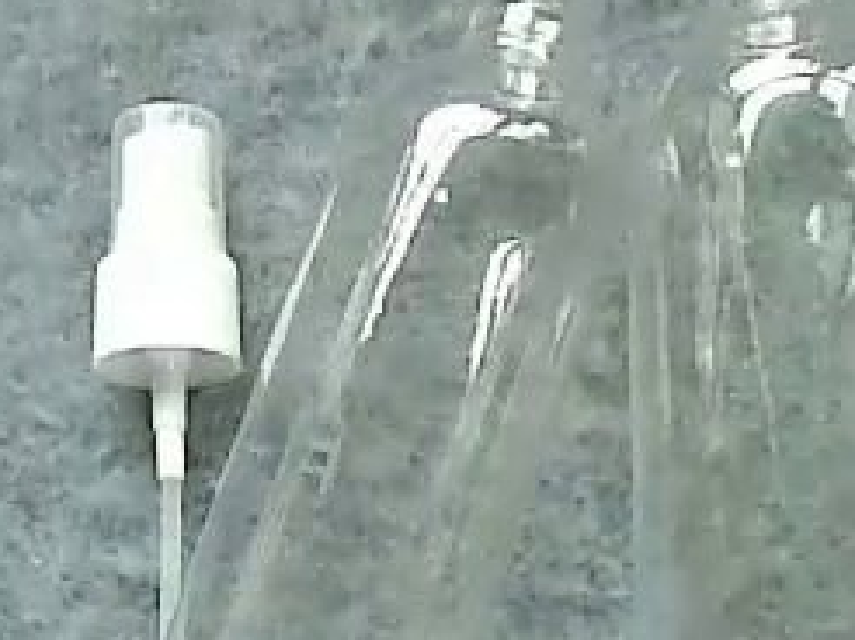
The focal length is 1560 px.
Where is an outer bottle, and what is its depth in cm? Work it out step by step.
Location: (391, 443)
Endpoints: (291, 296), (560, 379)
Apparent size = √((560 − 291)² + (379 − 296)²) = 282 px
True size ≈ 4.4 cm
Distance = focal length × true size ÷ apparent size = 1560 × 4.4 ÷ 282 = 24.3 cm
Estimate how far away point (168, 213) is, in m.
0.23
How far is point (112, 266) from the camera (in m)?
0.23
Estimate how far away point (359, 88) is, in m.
0.25
